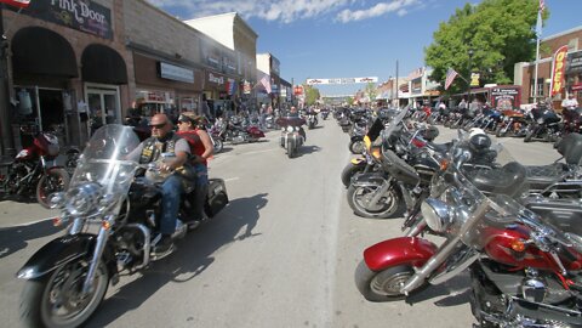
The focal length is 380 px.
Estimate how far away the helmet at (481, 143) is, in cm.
422.7
